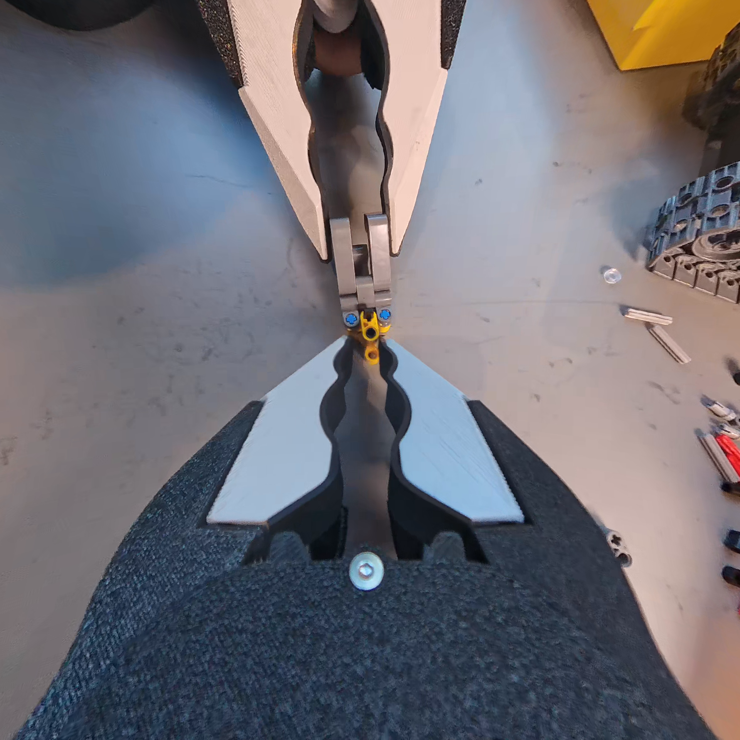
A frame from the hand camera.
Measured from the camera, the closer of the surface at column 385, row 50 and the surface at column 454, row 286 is the surface at column 385, row 50.
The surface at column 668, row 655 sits 134 millimeters from the camera.
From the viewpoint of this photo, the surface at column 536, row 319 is 166 millimeters away.
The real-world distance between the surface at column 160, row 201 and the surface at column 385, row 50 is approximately 138 millimeters.
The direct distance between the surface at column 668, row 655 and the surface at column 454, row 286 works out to 191 millimeters.
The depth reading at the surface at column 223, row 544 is 59 millimeters.
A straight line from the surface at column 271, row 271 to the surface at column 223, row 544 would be 139 millimeters long.
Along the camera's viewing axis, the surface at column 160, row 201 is 171 millimeters out.
